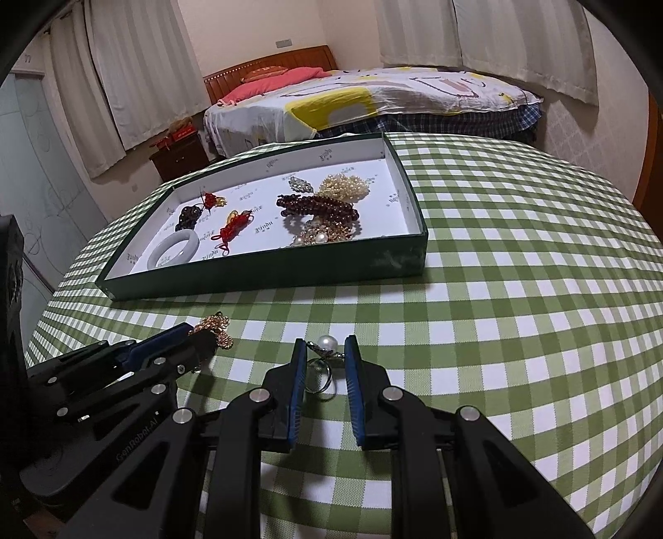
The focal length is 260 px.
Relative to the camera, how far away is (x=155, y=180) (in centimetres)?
188.2

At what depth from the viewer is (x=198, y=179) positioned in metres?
0.319

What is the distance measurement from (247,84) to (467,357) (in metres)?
2.302

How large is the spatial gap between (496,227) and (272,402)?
200mm

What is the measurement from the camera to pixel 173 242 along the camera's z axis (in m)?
0.254

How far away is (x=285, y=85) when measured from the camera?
4.945ft

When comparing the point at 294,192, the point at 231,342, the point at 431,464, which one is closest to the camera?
the point at 431,464

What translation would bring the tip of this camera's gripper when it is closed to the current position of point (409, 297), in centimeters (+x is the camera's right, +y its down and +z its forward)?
(5.0, -2.8, 1.6)

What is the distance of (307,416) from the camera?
113 millimetres

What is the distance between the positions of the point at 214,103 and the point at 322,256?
2448mm

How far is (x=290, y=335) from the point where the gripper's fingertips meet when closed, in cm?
2.8

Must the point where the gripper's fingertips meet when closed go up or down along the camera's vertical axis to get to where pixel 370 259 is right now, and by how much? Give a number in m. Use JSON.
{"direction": "up", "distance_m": 0.050}

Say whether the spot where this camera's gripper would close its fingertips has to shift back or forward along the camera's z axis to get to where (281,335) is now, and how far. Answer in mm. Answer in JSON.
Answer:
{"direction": "forward", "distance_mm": 19}

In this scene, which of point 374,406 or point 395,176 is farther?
point 395,176

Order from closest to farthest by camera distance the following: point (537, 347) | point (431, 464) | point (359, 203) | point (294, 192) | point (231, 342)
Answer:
point (431, 464), point (537, 347), point (231, 342), point (359, 203), point (294, 192)

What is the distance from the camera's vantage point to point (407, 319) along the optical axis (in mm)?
136

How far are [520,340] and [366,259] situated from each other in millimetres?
103

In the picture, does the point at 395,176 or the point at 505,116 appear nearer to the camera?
the point at 395,176

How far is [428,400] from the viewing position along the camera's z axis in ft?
0.340

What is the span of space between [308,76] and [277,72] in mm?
270

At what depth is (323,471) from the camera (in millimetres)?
92

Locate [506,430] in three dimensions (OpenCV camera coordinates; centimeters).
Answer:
(8.6, 6.8, 8.1)

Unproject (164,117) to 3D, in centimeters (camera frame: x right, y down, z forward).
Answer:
(-139.7, -145.6, 153.1)

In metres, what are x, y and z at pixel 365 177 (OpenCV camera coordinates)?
(0.045, -0.114, 0.253)

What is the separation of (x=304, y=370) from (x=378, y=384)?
0.031 m

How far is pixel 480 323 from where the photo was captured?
12.2cm

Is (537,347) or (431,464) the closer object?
(431,464)
